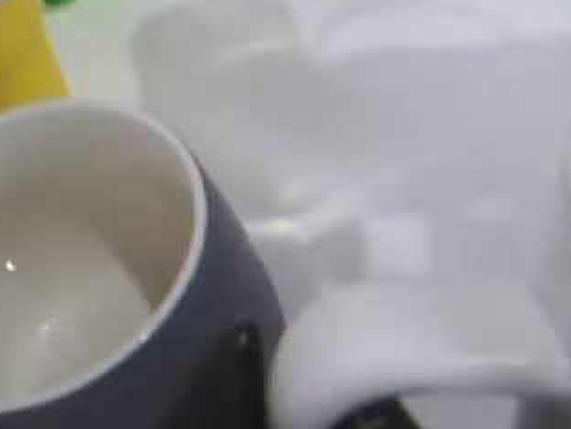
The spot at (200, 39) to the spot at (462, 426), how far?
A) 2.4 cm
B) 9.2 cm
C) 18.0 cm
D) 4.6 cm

C) 18.0 cm

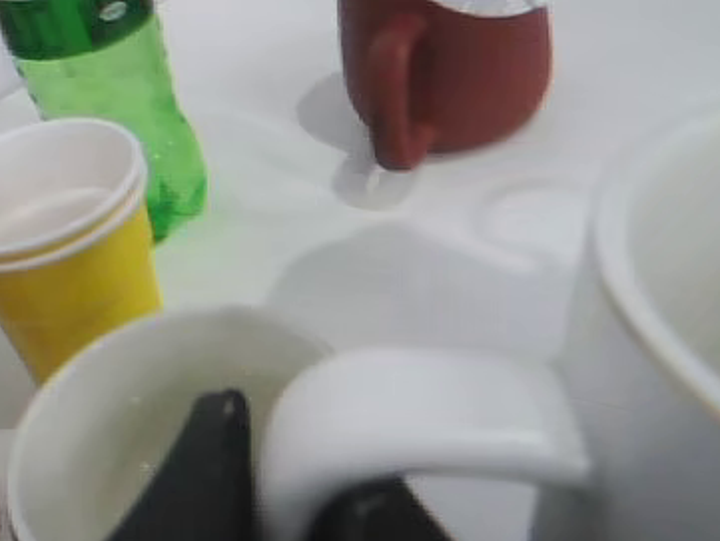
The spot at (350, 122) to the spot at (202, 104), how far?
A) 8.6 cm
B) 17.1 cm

A) 8.6 cm

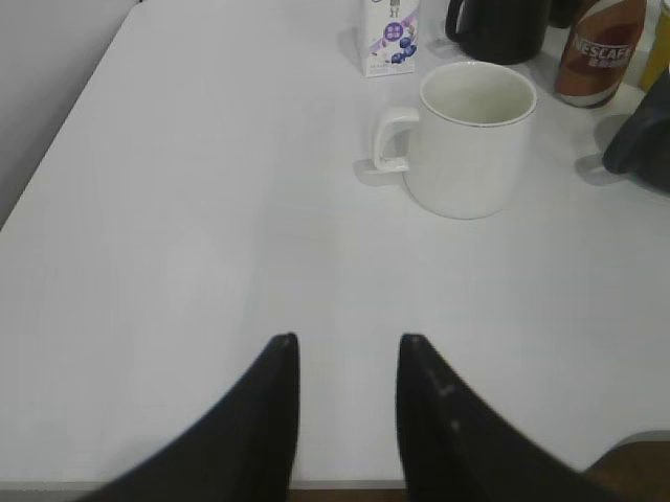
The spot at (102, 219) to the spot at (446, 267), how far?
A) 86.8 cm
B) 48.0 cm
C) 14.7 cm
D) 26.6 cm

D) 26.6 cm

